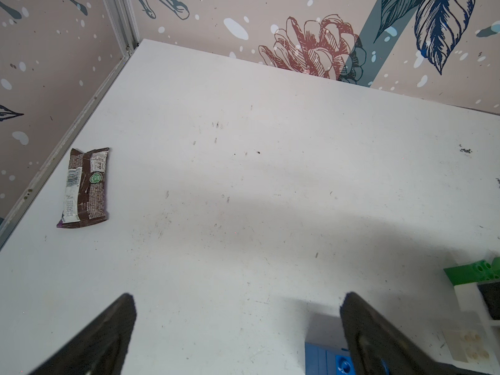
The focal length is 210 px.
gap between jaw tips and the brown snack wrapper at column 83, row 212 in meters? 0.301
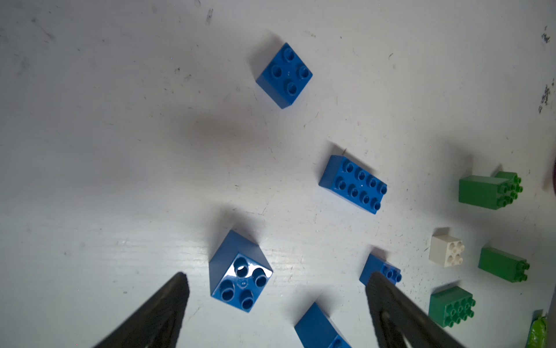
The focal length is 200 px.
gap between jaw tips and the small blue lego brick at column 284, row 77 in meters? 0.129
